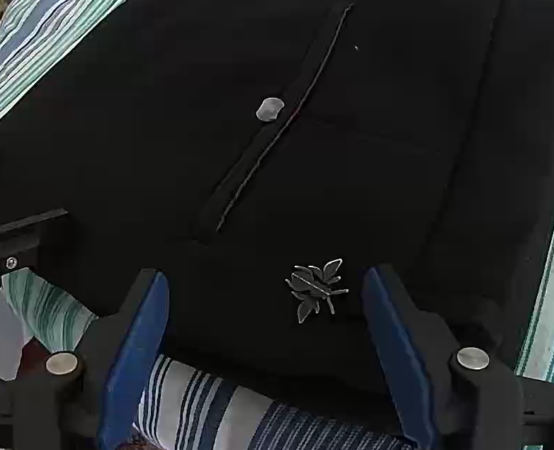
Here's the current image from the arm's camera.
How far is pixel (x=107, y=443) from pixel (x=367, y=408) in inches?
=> 3.5
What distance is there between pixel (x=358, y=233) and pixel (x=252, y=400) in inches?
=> 3.1
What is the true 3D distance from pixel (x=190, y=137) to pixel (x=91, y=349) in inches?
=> 5.3
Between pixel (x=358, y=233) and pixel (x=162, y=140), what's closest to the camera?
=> pixel (x=358, y=233)
